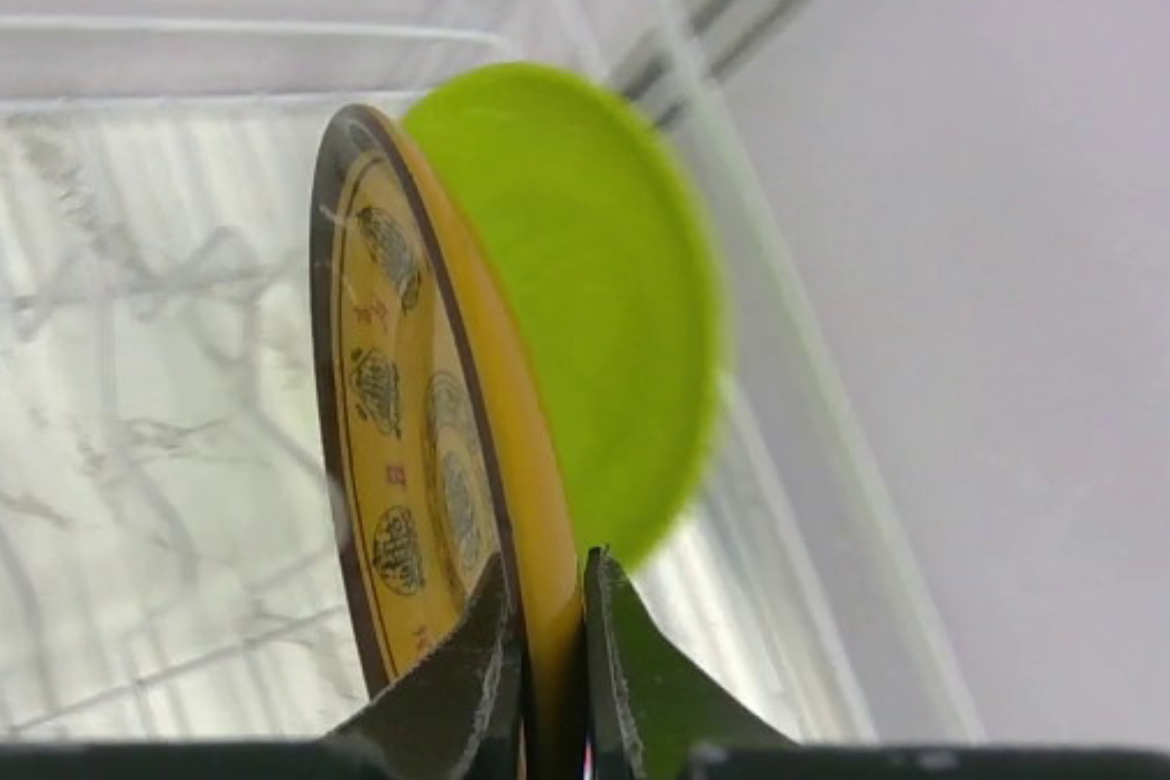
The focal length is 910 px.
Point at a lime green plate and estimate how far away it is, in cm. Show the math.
Pixel: (566, 183)
Edge pixels: (509, 65), (688, 498)
Span in pixels = √((688 - 509)² + (498 - 65)²) = 469 px
Physical span ≈ 12.4 cm
Depth = focal length · physical span / span in pixels = 910 · 12.4 / 469 = 24.1 cm
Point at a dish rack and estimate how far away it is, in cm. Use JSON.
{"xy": [91, 91], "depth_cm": 28.8}
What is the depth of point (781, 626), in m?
0.39
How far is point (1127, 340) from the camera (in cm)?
29.6
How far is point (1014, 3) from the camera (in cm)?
29.6
